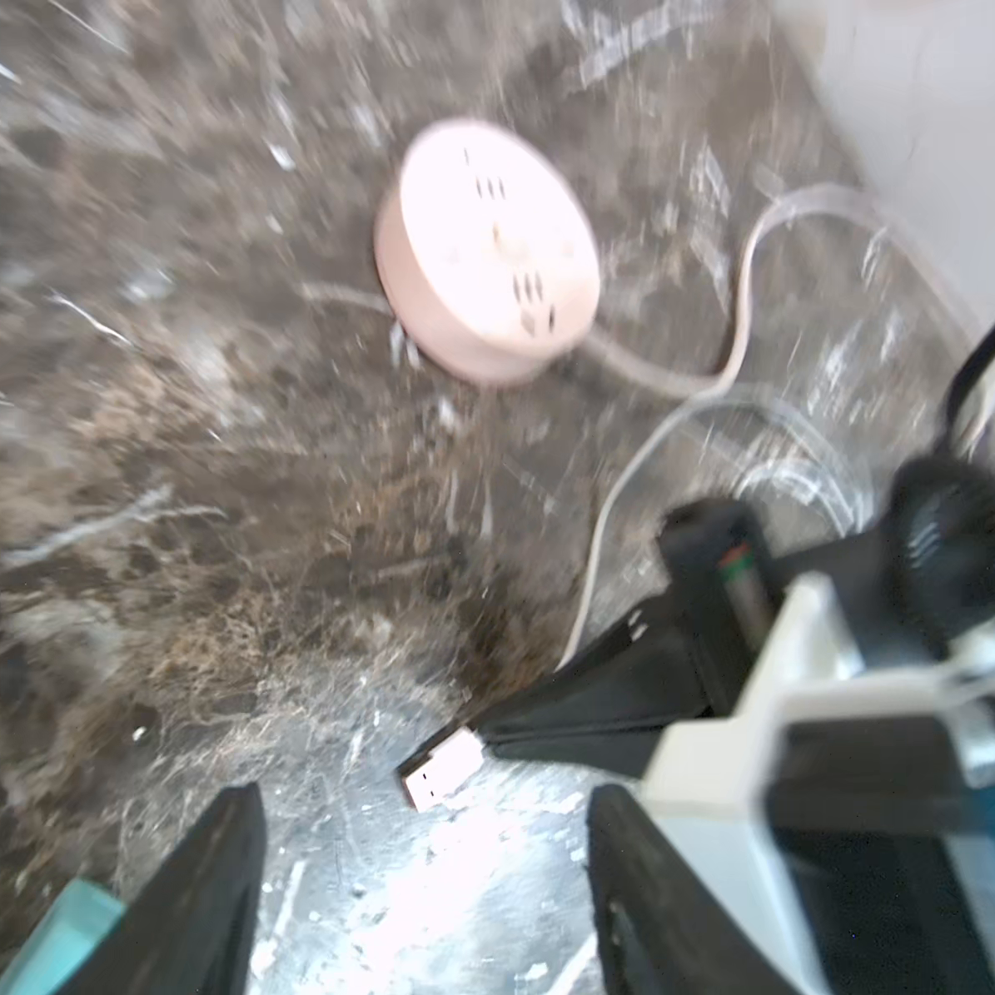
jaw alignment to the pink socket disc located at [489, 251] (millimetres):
right: 28; up: 68
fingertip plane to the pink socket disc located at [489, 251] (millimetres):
187
